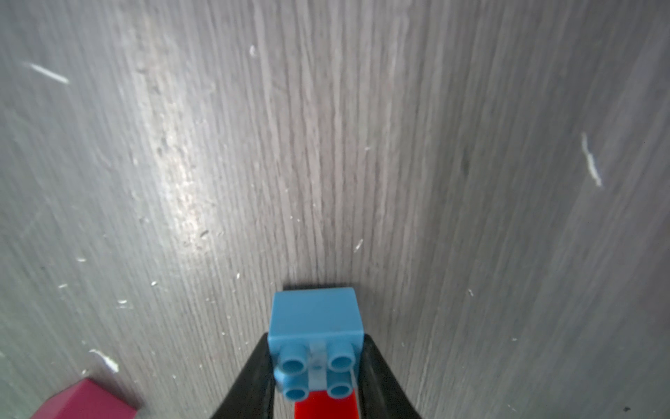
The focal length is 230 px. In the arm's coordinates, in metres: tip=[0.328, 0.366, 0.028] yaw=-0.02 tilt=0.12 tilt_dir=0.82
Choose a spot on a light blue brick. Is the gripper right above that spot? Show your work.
Light blue brick: pixel (315, 336)
Where the gripper would land: (327, 344)
Gap right in the image ≈ -0.005 m
Gap up in the image ≈ 0.019 m
Image right, in the arm's axes = (cos(yaw), sin(yaw)) = (cos(-0.02), sin(-0.02)) = (1.000, -0.020)
Image up, in the arm's axes = (-sin(yaw), cos(yaw)) = (0.020, 1.000)
Move = gap right · image right + gap up · image up = -0.005 · (1.000, -0.020) + 0.019 · (0.020, 1.000) = (-0.005, 0.019) m
New position = tip + move = (0.328, 0.366) + (-0.005, 0.019) = (0.323, 0.385) m
Distance to move = √((-0.005)² + 0.019²) = 0.01965 m
Lined up (within 0.02 m)? 0.01965 < 0.02, so yes
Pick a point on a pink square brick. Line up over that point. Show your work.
Pink square brick: pixel (82, 402)
Where the gripper would land: (327, 344)
Gap right in the image ≈ -0.111 m
Gap up in the image ≈ -0.032 m
Image right, in the arm's axes = (cos(yaw), sin(yaw)) = (cos(-0.02), sin(-0.02)) = (1.000, -0.020)
Image up, in the arm's axes = (-sin(yaw), cos(yaw)) = (0.020, 1.000)
Move = gap right · image right + gap up · image up = -0.111 · (1.000, -0.020) + (-0.032) · (0.020, 1.000) = (-0.112, -0.030) m
New position = tip + move = (0.328, 0.366) + (-0.112, -0.030) = (0.216, 0.336) m
Distance to move = √((-0.112)² + (-0.030)²) = 0.116 m
Lined up before moving (within 0.02 m)? 0.116 ≥ 0.02, so no
